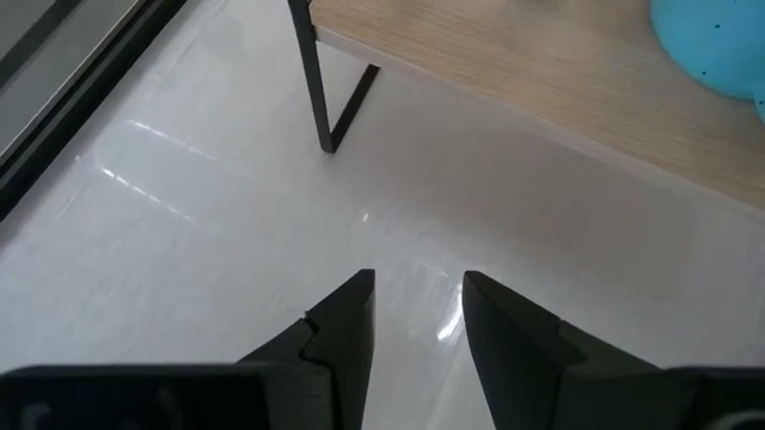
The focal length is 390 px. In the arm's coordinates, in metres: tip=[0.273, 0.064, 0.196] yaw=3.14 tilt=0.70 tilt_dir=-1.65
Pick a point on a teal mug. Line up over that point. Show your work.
Teal mug: pixel (717, 48)
Going straight down, the gripper lands at: (383, 332)
Offset right in the image ≈ 0.141 m
Offset up in the image ≈ 0.111 m
Image right, in the arm's axes = (cos(yaw), sin(yaw)) = (cos(3.14), sin(3.14)) = (-1.000, 0.002)
Image up, in the arm's axes = (-sin(yaw), cos(yaw)) = (-0.002, -1.000)
Move = offset right × image right + offset up × image up = 0.141 × (-1.000, 0.002) + 0.111 × (-0.002, -1.000) = (-0.141, -0.111) m
New position = tip + move = (0.273, 0.064) + (-0.141, -0.111) = (0.132, -0.047) m
Length of the move = √((-0.141)² + (-0.111)²) = 0.179 m
Lined up already (within 0.02 m)? 0.179 ≥ 0.02, so no
